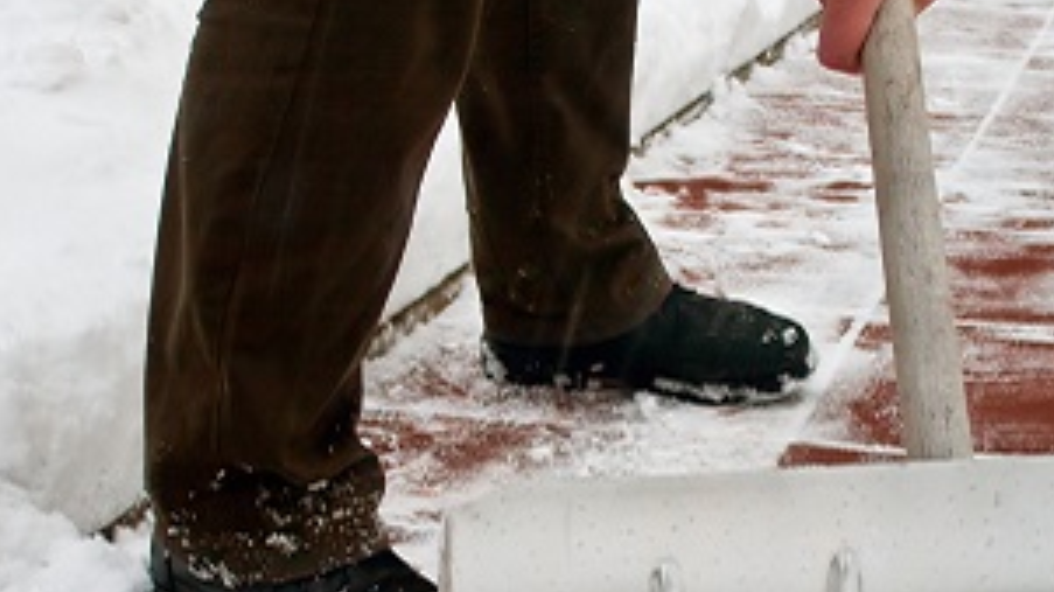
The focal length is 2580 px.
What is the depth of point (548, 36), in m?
1.901
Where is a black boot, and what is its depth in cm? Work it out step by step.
Location: (674, 355)
Opposite edges: (488, 362), (807, 348)
Size in pixels = √((807 − 488)² + (362 − 348)²) = 319 px
Actual size ≈ 25.3 cm
Distance = focal length × actual size ÷ size in pixels = 2580 × 25.3 ÷ 319 = 204.6 cm
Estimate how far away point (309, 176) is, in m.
1.492
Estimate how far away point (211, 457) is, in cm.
155.3
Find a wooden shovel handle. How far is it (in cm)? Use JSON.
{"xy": [912, 236], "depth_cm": 145.4}
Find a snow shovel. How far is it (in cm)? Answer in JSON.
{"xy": [912, 583], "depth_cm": 133.4}
